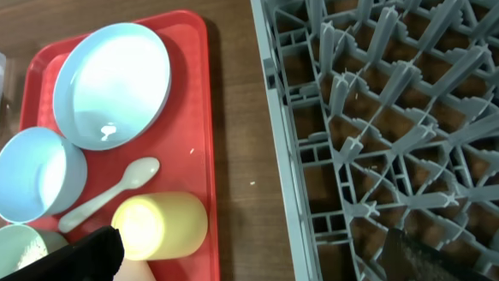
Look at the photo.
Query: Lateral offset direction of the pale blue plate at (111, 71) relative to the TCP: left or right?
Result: left
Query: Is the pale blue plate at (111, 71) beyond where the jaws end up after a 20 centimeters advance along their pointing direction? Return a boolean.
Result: true
